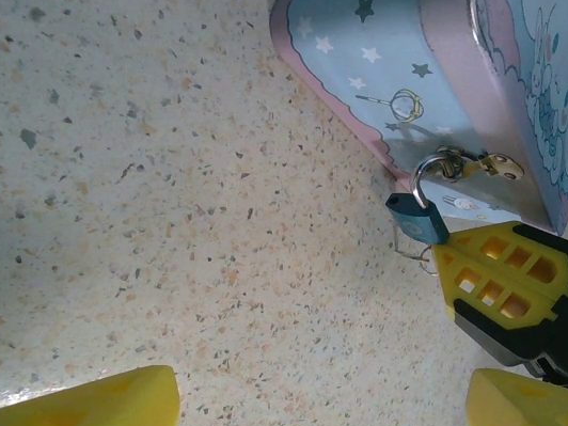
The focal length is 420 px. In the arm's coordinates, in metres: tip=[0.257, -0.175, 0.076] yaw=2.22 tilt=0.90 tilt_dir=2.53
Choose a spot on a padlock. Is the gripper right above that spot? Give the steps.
Padlock: at (416, 217)
Spot straight below the gripper: (166, 310)
Error right in the picture ≈ 0.106 m
Error up in the picture ≈ 0.020 m
Picture right, in the arm's axes = (cos(yaw), sin(yaw)) = (cos(2.22), sin(2.22)) = (-0.605, 0.797)
Picture up, in the arm's axes = (-sin(yaw), cos(yaw)) = (-0.797, -0.605)
Move = error right × picture right + error up × picture up = 0.106 × (-0.605, 0.797) + 0.020 × (-0.797, -0.605) = (-0.080, 0.072) m
New position = tip + move = (0.257, -0.175) + (-0.080, 0.072) = (0.177, -0.103) m
Distance to move = √((-0.080)² + 0.072²) = 0.108 m
Lined up (within 0.02 m)? 0.108 ≥ 0.02, so no
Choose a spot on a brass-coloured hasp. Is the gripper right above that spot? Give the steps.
Brass-coloured hasp: at (487, 167)
Spot straight below the gripper: (166, 310)
Error right in the picture ≈ 0.109 m
Error up in the picture ≈ 0.044 m
Picture right, in the arm's axes = (cos(yaw), sin(yaw)) = (cos(2.22), sin(2.22)) = (-0.605, 0.797)
Picture up, in the arm's axes = (-sin(yaw), cos(yaw)) = (-0.797, -0.605)
Move = error right × picture right + error up × picture up = 0.109 × (-0.605, 0.797) + 0.044 × (-0.797, -0.605) = (-0.101, 0.060) m
New position = tip + move = (0.257, -0.175) + (-0.101, 0.060) = (0.156, -0.115) m
Distance to move = √((-0.101)² + 0.060²) = 0.117 m
Lined up (within 0.02 m)? 0.117 ≥ 0.02, so no
